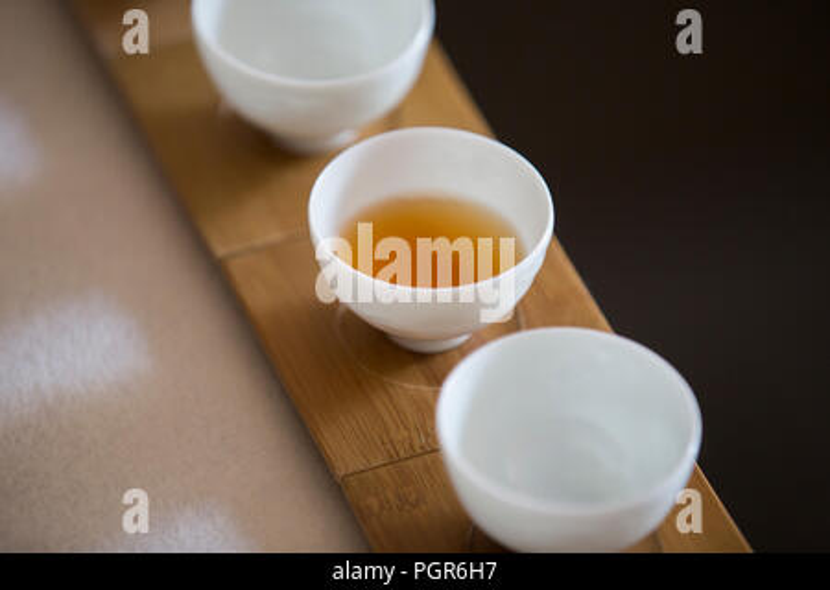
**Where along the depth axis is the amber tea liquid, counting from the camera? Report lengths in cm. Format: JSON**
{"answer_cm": 48.3}

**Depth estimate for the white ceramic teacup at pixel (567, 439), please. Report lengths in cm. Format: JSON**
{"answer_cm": 44.4}

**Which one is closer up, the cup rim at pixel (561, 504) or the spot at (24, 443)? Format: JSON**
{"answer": "cup rim at pixel (561, 504)"}

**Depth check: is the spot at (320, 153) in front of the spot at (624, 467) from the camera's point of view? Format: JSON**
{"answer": false}

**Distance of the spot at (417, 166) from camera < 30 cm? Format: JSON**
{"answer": false}

